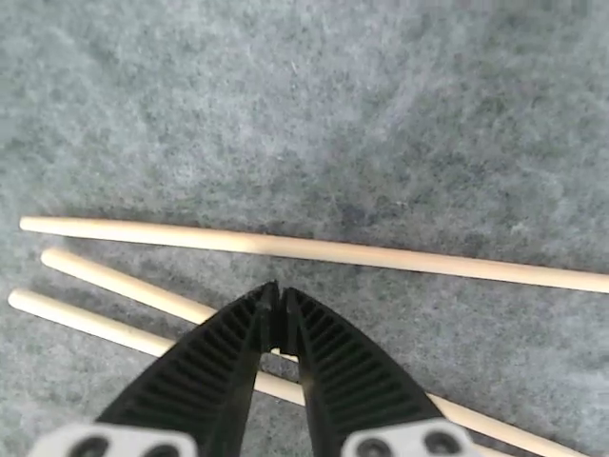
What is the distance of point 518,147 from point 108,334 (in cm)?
13.0

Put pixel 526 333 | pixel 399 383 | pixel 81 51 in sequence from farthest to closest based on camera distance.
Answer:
1. pixel 526 333
2. pixel 81 51
3. pixel 399 383

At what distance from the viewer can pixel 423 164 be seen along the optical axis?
0.12 meters

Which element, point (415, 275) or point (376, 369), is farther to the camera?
point (415, 275)

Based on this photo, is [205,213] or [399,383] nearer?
[399,383]

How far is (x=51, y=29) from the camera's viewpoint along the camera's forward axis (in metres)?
0.11

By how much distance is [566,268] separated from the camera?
132 mm

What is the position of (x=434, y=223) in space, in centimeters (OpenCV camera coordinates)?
(3.5, -0.2, 12.6)

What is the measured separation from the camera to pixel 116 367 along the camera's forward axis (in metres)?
0.13

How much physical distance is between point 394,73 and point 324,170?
0.106 feet

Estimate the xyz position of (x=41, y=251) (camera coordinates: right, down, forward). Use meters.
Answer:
(-0.077, 0.007, 0.122)

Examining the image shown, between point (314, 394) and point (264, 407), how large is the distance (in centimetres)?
5.7

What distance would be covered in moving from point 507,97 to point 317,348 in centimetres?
8.6

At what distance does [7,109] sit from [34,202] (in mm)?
25

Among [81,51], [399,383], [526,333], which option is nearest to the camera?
[399,383]

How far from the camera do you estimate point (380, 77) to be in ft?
0.39

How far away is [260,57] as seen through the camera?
0.12 meters

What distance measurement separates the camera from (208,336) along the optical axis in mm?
99

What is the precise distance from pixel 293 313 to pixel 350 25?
7.8 centimetres

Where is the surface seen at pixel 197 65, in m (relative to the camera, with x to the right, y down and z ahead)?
(-0.031, -0.044, 0.115)

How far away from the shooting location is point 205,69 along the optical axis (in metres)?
0.12

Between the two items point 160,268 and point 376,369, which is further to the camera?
point 160,268

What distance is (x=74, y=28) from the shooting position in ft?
0.36
